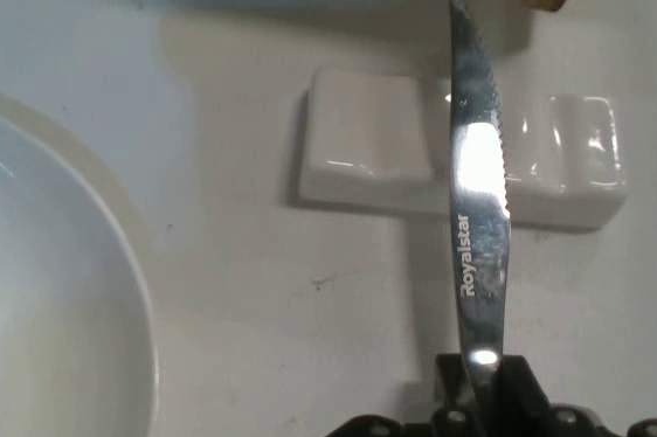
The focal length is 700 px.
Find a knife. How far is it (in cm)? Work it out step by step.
Position in the image: (478, 213)
Edges: (451, 219), (509, 219)
Size in the image = 509 - 451 = 58 px
True size ≈ 1.5 cm
Depth = focal length × true size / size in the image = 700 × 1.5 / 58 = 18.1 cm
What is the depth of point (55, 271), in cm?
20.8
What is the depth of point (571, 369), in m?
0.23
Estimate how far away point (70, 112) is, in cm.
23.5
